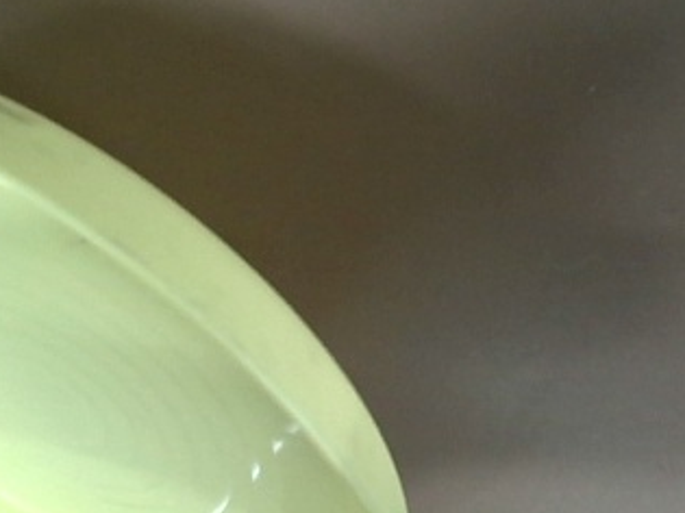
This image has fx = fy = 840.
Query: Checking: how far is the yellow plate at (x=48, y=401) from my camera right now? Give it in inches.
Result: Approximately 7.2 inches.
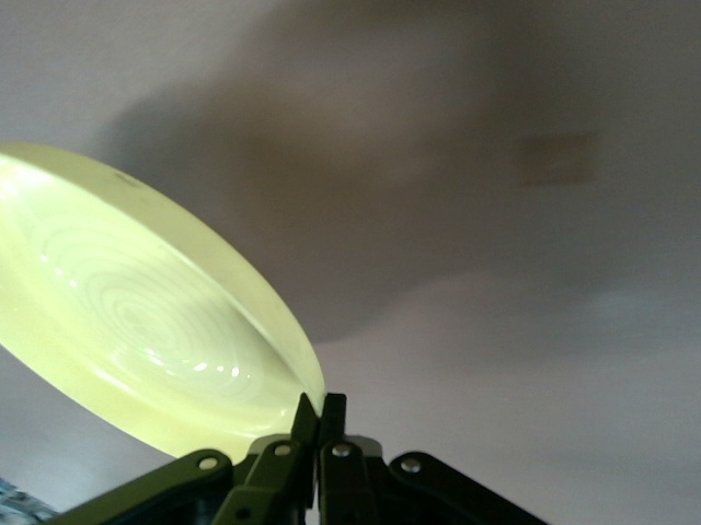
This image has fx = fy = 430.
Query: Checking: how far is the point at (x=635, y=341) from my camera right now? Give it in inches.
Result: Approximately 8.9 inches.
